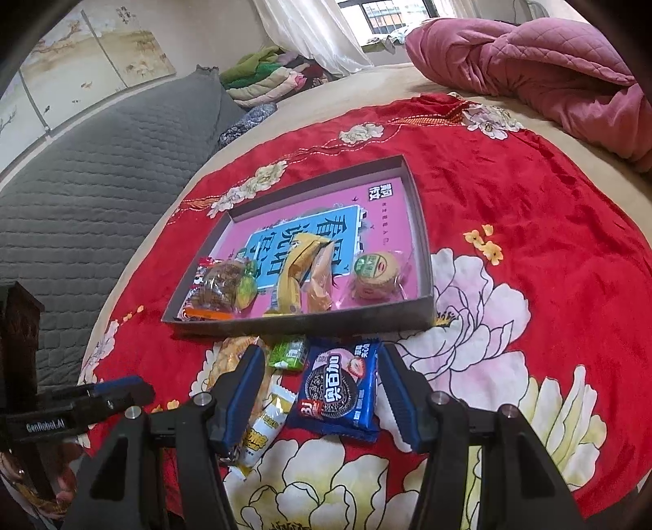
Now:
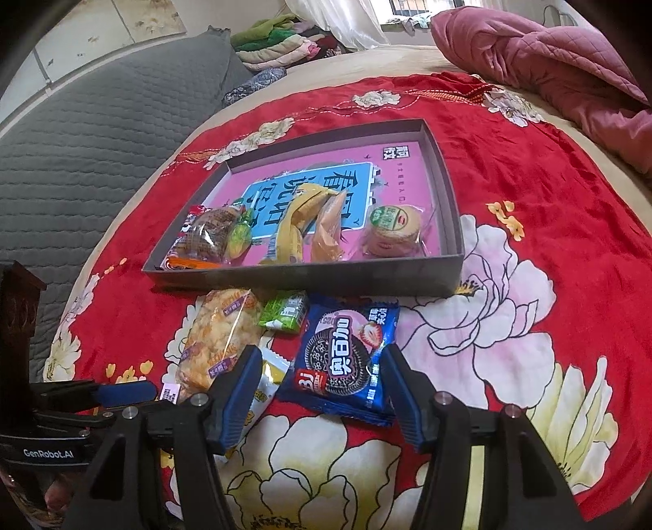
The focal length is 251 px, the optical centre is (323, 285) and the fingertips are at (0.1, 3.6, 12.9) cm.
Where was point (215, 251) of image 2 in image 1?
[226, 302]
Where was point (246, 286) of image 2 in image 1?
[255, 334]
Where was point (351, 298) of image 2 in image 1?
[345, 337]
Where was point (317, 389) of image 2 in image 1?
[315, 414]
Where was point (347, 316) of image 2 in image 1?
[337, 354]
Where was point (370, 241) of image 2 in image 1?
[356, 287]
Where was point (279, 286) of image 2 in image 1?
[283, 331]
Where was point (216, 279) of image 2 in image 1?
[229, 328]
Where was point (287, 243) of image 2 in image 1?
[286, 295]
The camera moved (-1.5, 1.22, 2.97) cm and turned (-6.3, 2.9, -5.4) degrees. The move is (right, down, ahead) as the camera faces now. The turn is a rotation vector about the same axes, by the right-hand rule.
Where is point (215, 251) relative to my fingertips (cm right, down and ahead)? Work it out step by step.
Match in image 1: (226, 302)
Lens distortion: too large to triangulate
Estimated depth ≈ 21.7 cm
Right of the camera ≈ -10.0 cm
Down from the camera ≈ -3.2 cm
Offset = (right, down, depth) - fingertips = (-10.0, -3.2, 21.7) - (0.1, 3.6, 12.9) = (-10.1, -6.8, 8.8) cm
Between the fingers? no
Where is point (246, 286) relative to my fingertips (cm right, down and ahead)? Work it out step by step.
Match in image 1: (255, 334)
Lens distortion: too large to triangulate
Estimated depth ≈ 18.0 cm
Right of the camera ≈ -5.7 cm
Down from the camera ≈ 0.1 cm
Offset = (right, down, depth) - fingertips = (-5.7, 0.1, 18.0) - (0.1, 3.6, 12.9) = (-5.8, -3.5, 5.1) cm
Between the fingers? no
